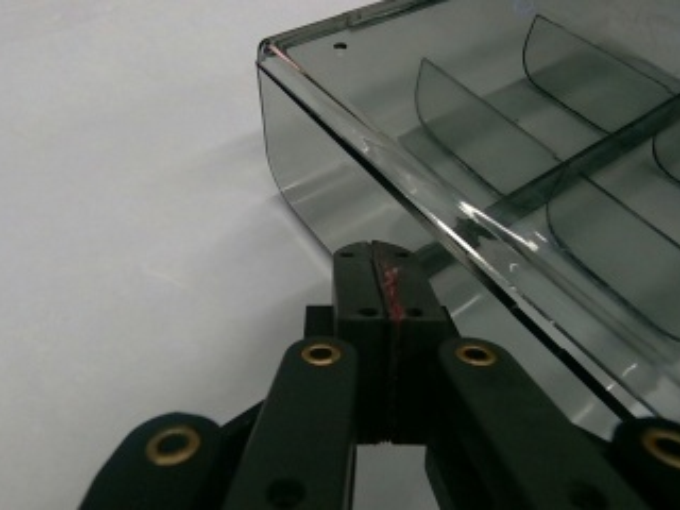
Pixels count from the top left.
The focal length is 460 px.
The point at x=9, y=207 lies at roughly 144 millimetres from the camera.
The point at x=190, y=266 is at a depth of 135 millimetres.
The camera is separated from the point at x=171, y=370 by 117 millimetres.
In the real scene, the point at x=260, y=392 and the point at x=171, y=370 are separated by 24 millimetres, point to point.
Seen from the camera, the point at x=251, y=205 lies at a depth of 151 millimetres.
From where the picture was taken, the point at x=77, y=173 is about 154 millimetres away.
The camera sees the point at x=260, y=392 at a depth of 116 millimetres.
The vector from the point at x=9, y=207 to the point at x=275, y=362 has a length of 102 millimetres.
